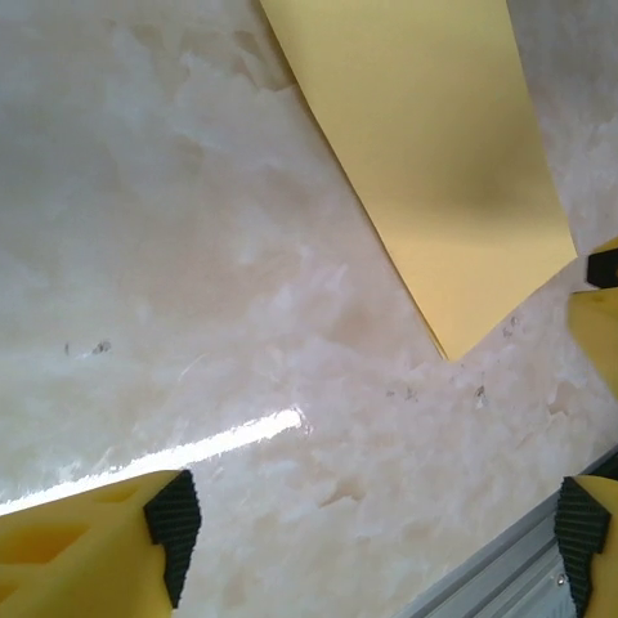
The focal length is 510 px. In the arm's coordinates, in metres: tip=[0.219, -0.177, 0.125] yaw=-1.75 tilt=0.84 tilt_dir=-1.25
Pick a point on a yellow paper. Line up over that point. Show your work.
Yellow paper: pixel (412, 84)
Spot straight below the gripper: (148, 390)
Error right in the image ≈ 0.117 m
Error up in the image ≈ 0.128 m
Image right, in the arm's axes = (cos(yaw), sin(yaw)) = (cos(-1.75), sin(-1.75)) = (-0.178, -0.984)
Image up, in the arm's axes = (-sin(yaw), cos(yaw)) = (0.984, -0.178)
Move = error right · image right + error up · image up = 0.117 · (-0.178, -0.984) + 0.128 · (0.984, -0.178) = (0.105, -0.138) m
Target = tip + move = (0.219, -0.177) + (0.105, -0.138) = (0.324, -0.315) m
Distance to move = √(0.105² + (-0.138)²) = 0.173 m
Lined up already (within 0.02 m)? 0.173 ≥ 0.02, so no
